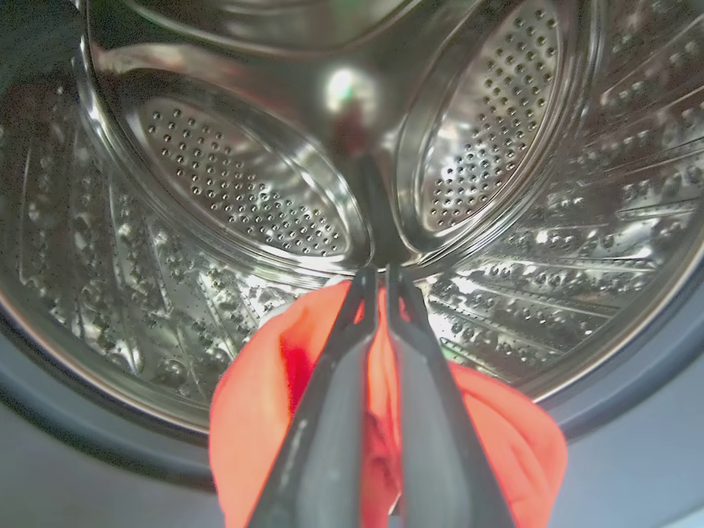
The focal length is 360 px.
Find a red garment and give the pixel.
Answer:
[266, 397]

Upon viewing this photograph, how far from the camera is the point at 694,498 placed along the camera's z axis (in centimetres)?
14.0

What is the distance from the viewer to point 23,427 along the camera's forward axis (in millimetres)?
143

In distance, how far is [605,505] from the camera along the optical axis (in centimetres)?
17.4

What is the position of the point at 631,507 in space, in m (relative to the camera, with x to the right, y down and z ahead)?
(0.137, 0.121, 0.162)

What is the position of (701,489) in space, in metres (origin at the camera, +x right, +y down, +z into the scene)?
(0.151, 0.099, 0.138)

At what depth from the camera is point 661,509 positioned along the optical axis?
0.150 m

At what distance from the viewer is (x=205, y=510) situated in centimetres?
18.9

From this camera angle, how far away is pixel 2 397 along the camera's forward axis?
138mm

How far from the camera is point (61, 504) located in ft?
0.480

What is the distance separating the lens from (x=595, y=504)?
7.00 inches
